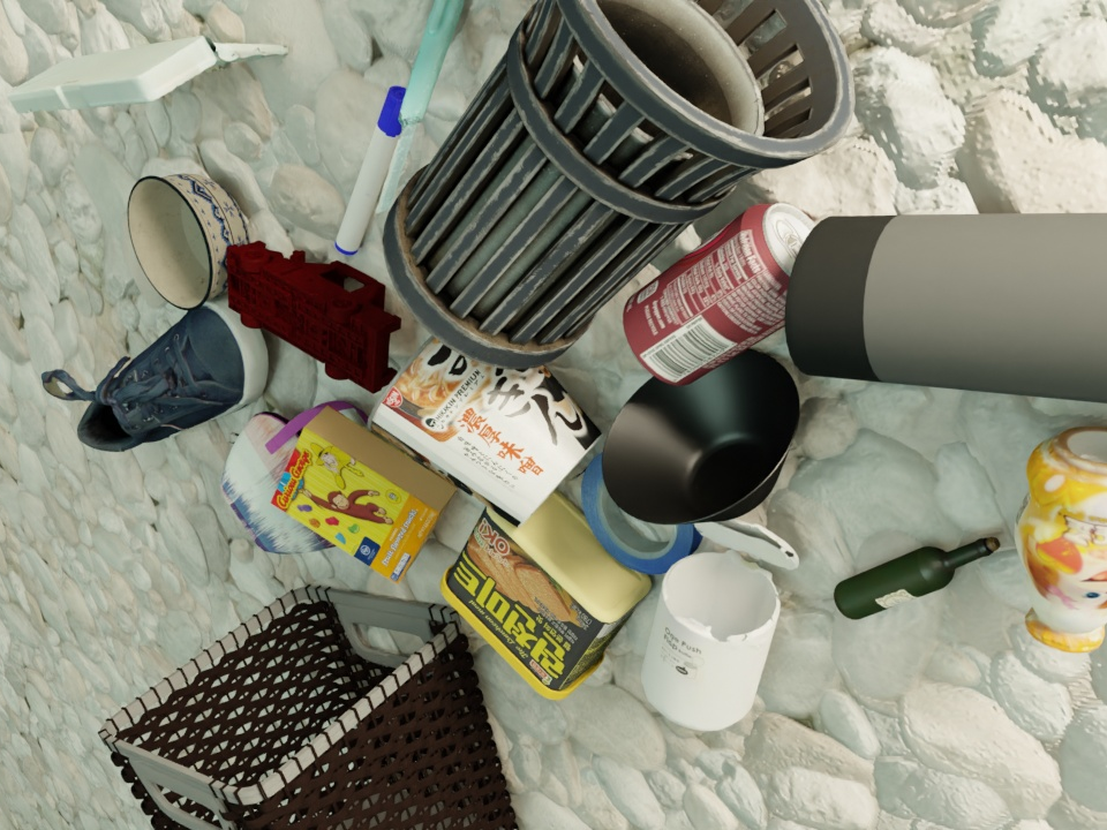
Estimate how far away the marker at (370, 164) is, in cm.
76.8
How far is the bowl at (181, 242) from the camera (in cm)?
90.8
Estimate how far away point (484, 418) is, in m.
0.66
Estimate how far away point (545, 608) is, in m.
0.74
